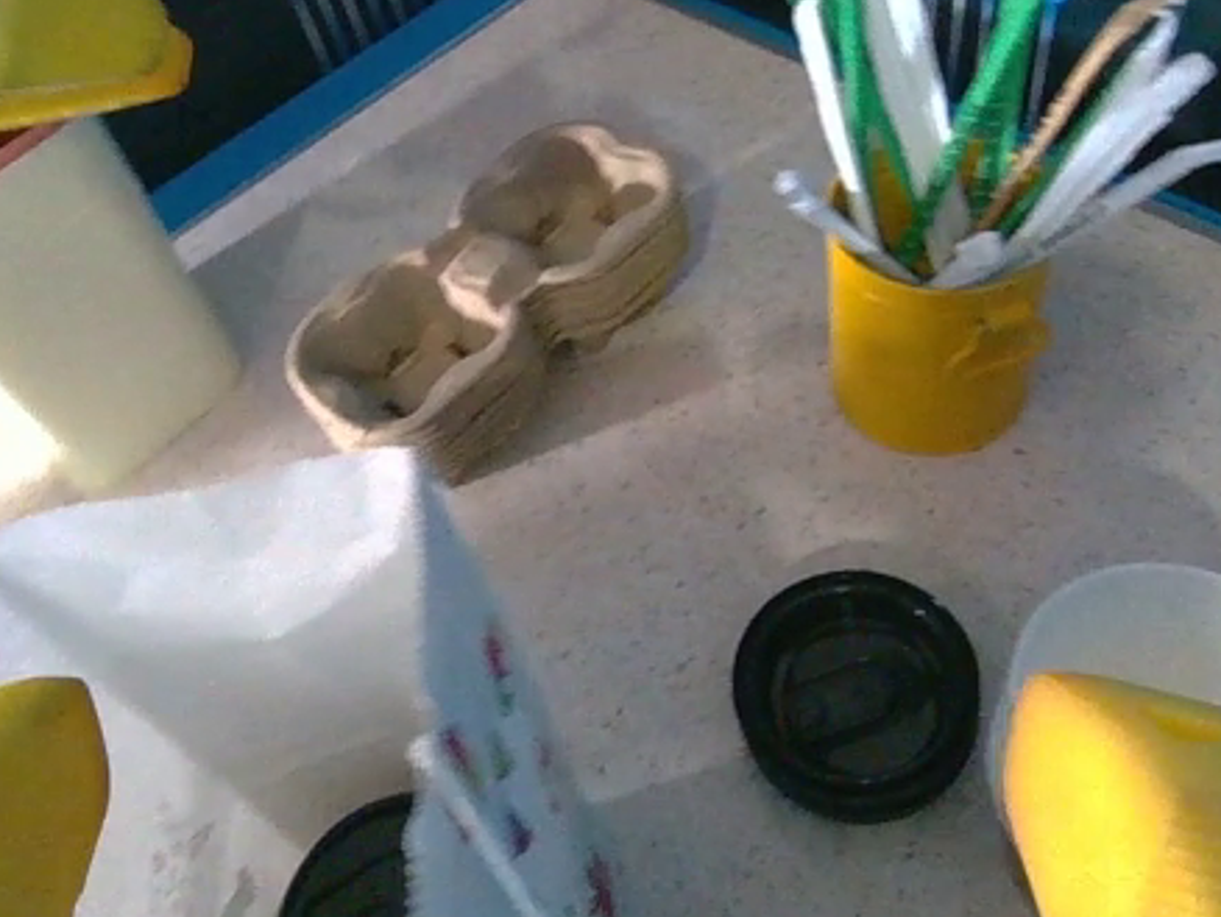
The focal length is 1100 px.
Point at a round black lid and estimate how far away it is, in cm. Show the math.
Location: (857, 667)
Edge pixels: (855, 572), (855, 820)
Apparent size = 820 - 572 = 248 px
Real size ≈ 9.1 cm
Depth = focal length × real size / apparent size = 1100 × 9.1 / 248 = 40.4 cm
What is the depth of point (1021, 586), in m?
0.46
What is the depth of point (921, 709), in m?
0.41
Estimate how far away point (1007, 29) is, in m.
0.44
